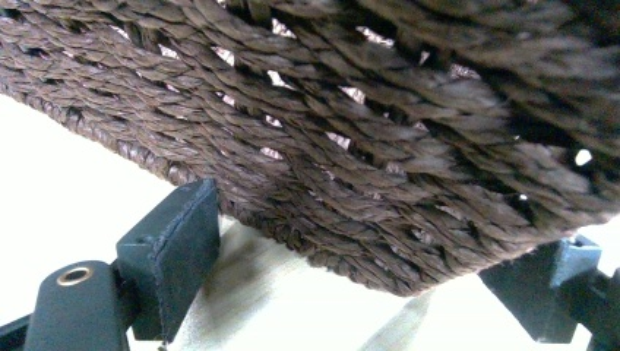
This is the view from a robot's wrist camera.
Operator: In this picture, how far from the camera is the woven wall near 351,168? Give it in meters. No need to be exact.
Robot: Roughly 0.06 meters.
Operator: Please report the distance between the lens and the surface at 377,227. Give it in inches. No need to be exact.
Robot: 3 inches, roughly.
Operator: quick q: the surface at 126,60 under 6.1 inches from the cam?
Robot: yes
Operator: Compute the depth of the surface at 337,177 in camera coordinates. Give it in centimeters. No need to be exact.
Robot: Its depth is about 7 centimeters.
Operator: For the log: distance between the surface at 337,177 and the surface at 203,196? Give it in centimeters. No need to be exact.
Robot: Just about 3 centimeters.
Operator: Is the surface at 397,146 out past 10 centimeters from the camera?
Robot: no
